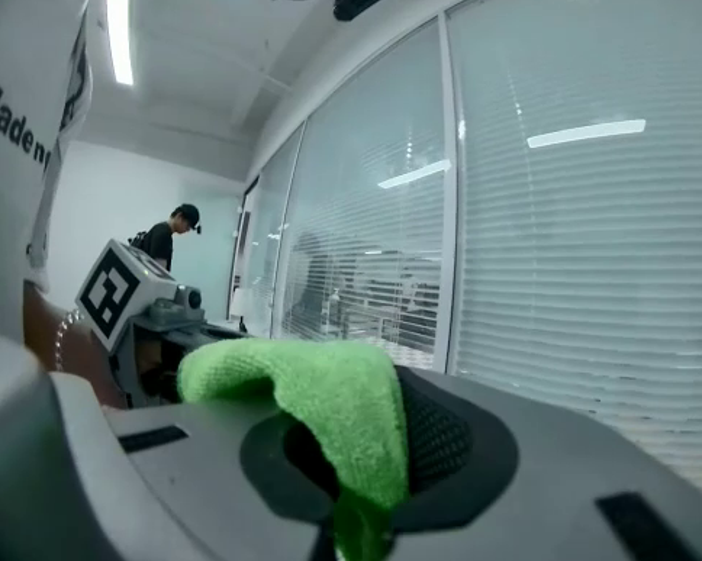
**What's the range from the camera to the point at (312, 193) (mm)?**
Relative to the camera, the point at (312, 193) sits at a depth of 1161 millimeters.

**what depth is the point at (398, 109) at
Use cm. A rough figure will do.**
Relative to the camera, the point at (398, 109) sits at a depth of 69 centimeters.

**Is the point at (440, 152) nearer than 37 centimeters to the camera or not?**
No.

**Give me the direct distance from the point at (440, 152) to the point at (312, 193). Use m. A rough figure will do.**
The segment joining the point at (440, 152) and the point at (312, 193) has a length of 0.80 meters.

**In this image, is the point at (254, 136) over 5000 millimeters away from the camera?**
No.

